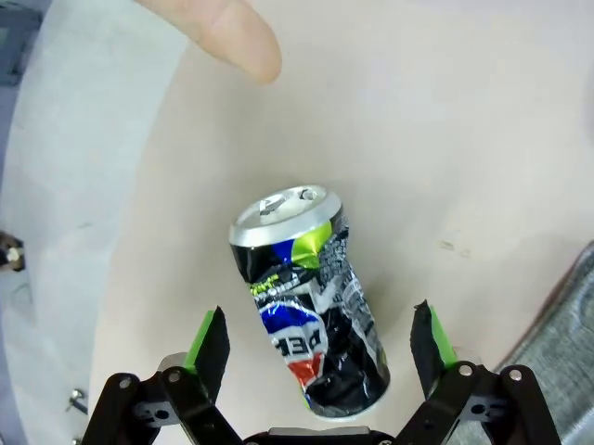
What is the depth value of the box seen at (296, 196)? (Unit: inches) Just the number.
Box not found.
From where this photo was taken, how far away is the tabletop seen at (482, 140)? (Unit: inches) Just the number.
6.1
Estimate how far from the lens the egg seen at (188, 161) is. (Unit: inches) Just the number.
Not in frame.
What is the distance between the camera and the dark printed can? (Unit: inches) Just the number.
5.5
